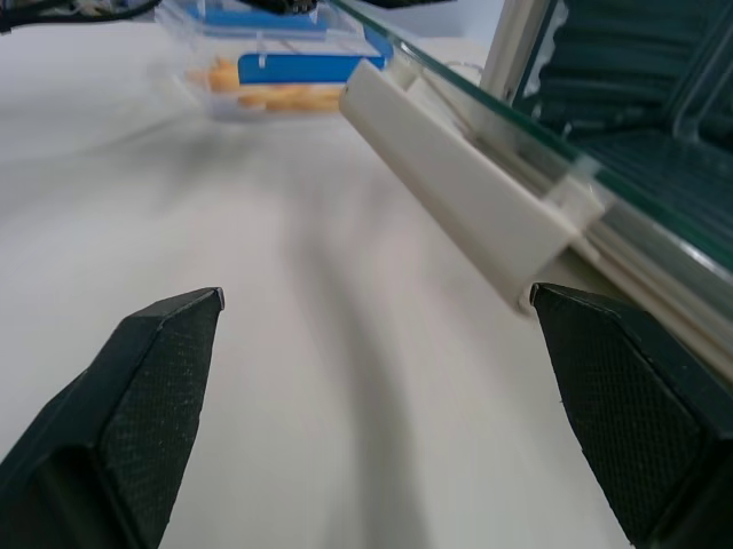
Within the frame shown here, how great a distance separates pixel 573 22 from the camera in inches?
11.07

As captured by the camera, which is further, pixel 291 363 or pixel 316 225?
pixel 316 225

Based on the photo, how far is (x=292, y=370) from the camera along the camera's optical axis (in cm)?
17.5

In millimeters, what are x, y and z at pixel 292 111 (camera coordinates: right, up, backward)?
(-55, 132, -369)

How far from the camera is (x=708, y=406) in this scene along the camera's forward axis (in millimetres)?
57

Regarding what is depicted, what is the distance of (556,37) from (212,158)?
0.773 ft

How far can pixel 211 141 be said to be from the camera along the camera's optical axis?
323 millimetres

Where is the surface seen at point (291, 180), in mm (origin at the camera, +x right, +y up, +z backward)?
(-45, 62, -300)

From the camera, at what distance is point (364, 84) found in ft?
0.599

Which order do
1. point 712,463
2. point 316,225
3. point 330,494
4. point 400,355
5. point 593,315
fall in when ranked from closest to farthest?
point 712,463
point 593,315
point 330,494
point 400,355
point 316,225

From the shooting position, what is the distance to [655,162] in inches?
13.23

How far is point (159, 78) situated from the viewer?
393 millimetres

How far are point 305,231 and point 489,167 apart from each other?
0.462ft

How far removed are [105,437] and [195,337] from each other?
30 mm

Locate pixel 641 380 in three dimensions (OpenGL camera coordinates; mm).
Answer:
(41, -16, -65)

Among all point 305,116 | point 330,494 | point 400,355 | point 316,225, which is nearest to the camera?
point 330,494

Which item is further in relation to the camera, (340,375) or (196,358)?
(340,375)

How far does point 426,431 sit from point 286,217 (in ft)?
0.495

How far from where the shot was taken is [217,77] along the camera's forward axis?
32.9 cm

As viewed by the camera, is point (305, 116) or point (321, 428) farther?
point (305, 116)

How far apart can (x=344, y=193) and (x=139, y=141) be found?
14.5 cm

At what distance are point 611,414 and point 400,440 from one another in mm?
96

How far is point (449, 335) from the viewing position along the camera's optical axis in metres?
0.200
